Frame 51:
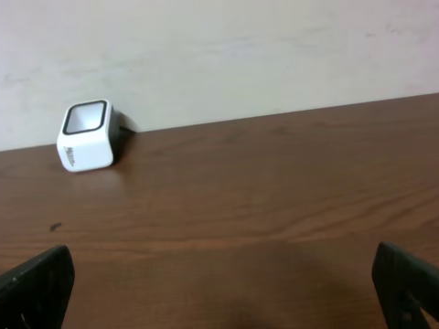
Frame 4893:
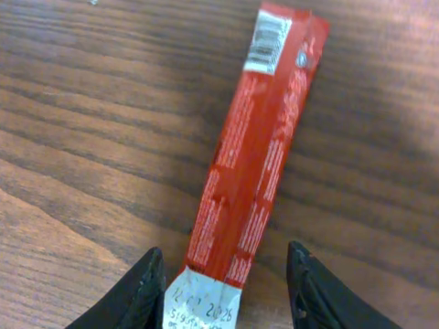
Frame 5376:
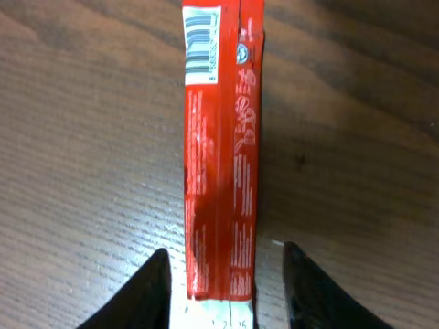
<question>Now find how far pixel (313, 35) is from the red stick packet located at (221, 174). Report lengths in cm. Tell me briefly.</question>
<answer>Somewhere around 6.8 cm.</answer>
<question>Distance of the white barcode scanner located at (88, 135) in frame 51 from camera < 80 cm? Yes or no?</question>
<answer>yes</answer>
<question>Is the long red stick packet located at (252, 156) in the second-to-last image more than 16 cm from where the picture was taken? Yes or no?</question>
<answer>no</answer>
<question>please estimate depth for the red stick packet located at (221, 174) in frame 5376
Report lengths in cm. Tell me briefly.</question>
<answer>Close to 11.5 cm.</answer>
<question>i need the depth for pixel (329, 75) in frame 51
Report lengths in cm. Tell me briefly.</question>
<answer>About 55.4 cm.</answer>
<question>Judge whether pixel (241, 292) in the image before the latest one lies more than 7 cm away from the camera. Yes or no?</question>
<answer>yes</answer>
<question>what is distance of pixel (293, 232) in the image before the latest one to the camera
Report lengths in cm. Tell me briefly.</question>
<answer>I'd estimate 11.9 cm.</answer>
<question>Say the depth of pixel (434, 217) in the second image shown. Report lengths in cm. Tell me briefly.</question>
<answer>Around 11.5 cm.</answer>
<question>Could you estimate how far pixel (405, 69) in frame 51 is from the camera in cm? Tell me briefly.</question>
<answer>Approximately 54.7 cm.</answer>
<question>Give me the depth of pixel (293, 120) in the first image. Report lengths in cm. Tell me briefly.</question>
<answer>55.5 cm or so.</answer>
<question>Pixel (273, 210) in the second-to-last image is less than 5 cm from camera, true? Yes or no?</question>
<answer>no</answer>
